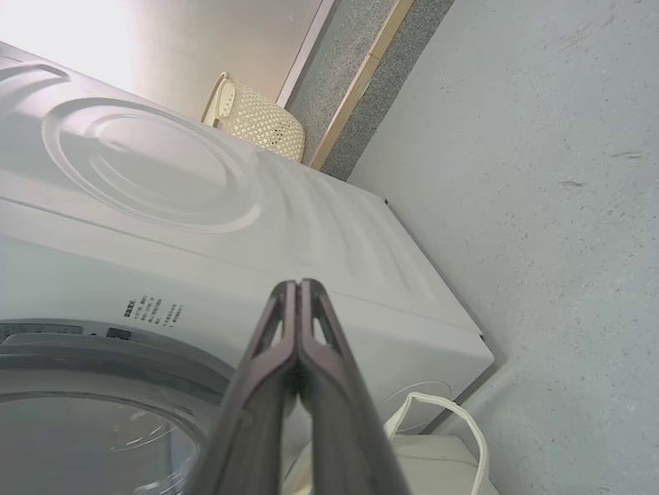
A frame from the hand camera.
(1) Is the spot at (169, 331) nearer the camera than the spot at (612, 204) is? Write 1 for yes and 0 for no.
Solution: 1
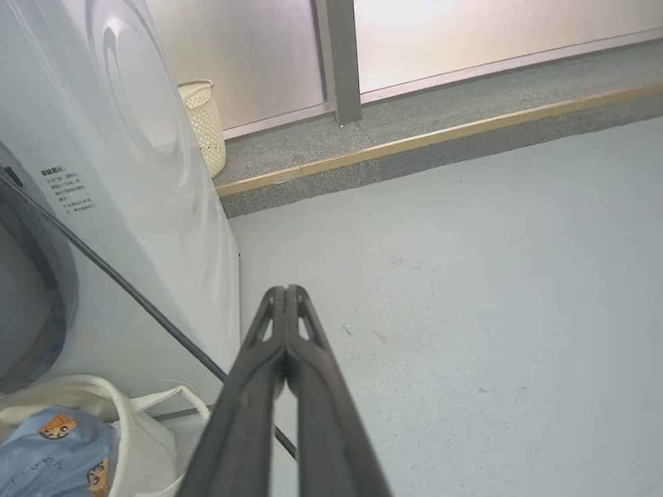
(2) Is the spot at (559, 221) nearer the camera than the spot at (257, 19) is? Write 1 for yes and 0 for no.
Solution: 1
